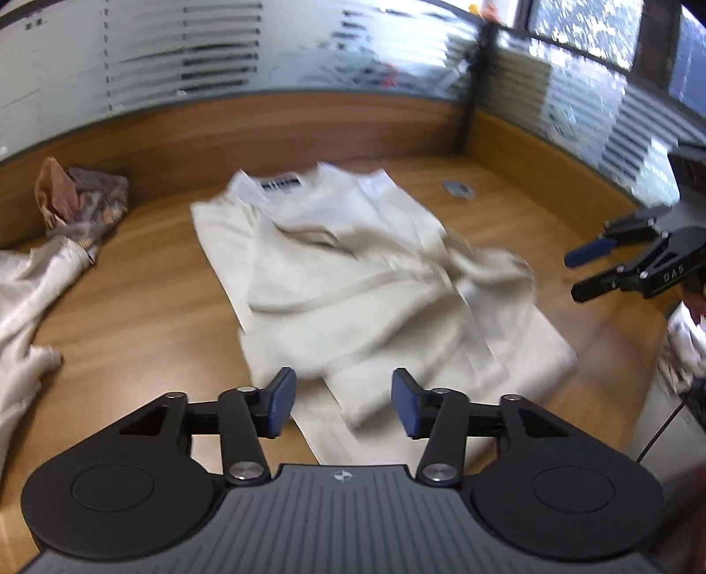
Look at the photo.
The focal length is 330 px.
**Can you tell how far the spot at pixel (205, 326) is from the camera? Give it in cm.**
About 25.4 cm from the camera.

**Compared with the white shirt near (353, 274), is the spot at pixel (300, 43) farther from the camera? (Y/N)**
Y

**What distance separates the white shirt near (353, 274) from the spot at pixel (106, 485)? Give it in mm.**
269 mm or so.

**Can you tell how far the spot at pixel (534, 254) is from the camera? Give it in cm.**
Around 39.5 cm.

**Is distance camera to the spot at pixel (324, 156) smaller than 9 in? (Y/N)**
N

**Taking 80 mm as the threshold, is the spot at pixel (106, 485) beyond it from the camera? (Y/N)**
N

